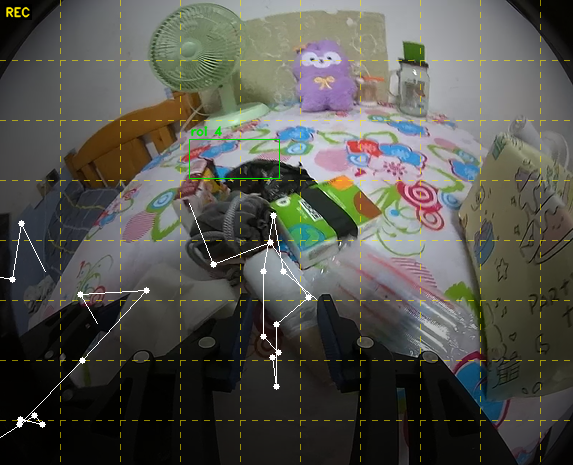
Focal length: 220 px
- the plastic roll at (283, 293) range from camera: 12.6 centimetres.
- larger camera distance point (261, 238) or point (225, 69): Point (225, 69).
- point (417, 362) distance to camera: 6.6 centimetres.
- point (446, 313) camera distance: 10.3 centimetres.
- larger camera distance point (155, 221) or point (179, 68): Point (179, 68).
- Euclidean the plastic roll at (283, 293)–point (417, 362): 8.2 centimetres.
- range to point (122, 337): 10.3 centimetres.
